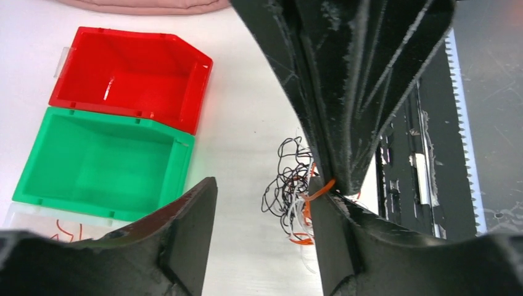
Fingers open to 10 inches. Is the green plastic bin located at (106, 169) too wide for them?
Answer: no
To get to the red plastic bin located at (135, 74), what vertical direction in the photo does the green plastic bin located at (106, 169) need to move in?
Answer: up
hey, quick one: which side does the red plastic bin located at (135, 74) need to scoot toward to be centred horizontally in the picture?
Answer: right
